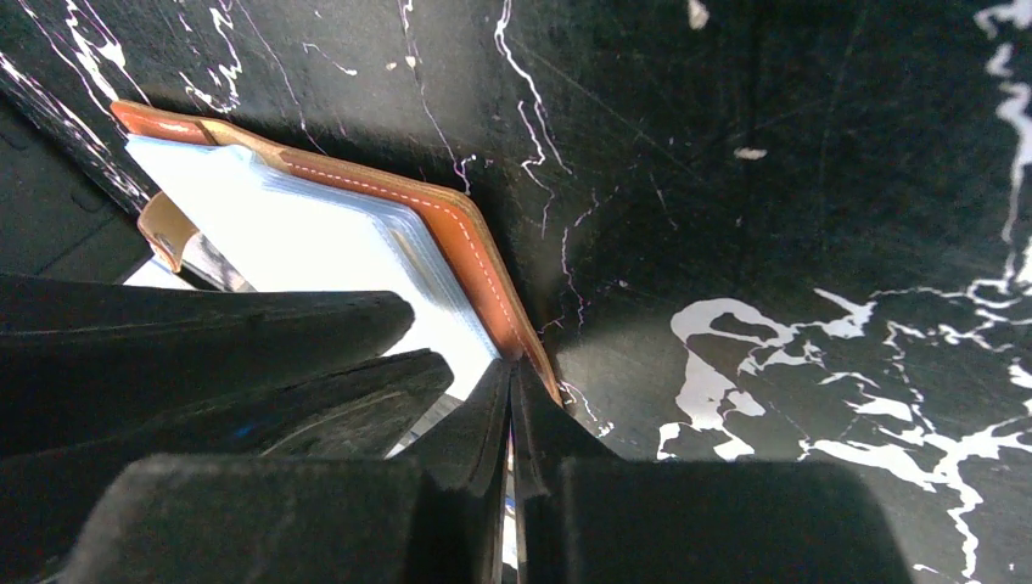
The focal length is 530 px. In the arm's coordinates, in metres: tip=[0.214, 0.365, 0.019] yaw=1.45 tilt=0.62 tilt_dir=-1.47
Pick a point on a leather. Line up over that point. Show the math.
Leather: at (453, 218)
Spot straight below the gripper: (519, 352)
Gap right in the image: about -0.012 m
Gap up in the image: about 0.055 m
Image right, in the arm's axes = (cos(yaw), sin(yaw)) = (cos(1.45), sin(1.45)) = (0.121, 0.993)
Image up, in the arm's axes = (-sin(yaw), cos(yaw)) = (-0.993, 0.121)
Move = gap right * image right + gap up * image up = -0.012 * (0.121, 0.993) + 0.055 * (-0.993, 0.121) = (-0.056, -0.005) m
Goal = tip + move = (0.214, 0.365) + (-0.056, -0.005) = (0.158, 0.360) m
Distance to move = sqrt((-0.056)^2 + (-0.005)^2) = 0.056 m
Lined up before the move (within 0.02 m)? 0.056 >= 0.02, so no
